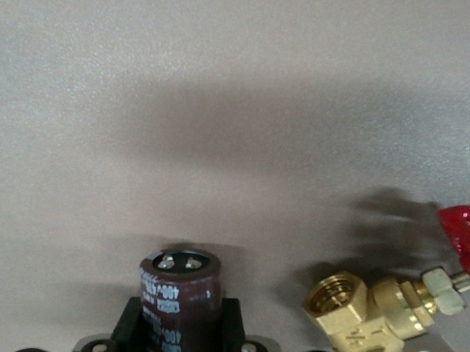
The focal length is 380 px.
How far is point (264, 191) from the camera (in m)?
0.153
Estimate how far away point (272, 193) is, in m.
0.153
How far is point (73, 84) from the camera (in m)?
0.146
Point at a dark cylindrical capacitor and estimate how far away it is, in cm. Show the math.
Pixel: (180, 278)
Opposite edges: (148, 334), (219, 334)
Apparent size = 219 - 148 = 71 px
True size ~ 2.5 cm
Distance = focal length * true size / apparent size = 380 * 2.5 / 71 = 13.4 cm
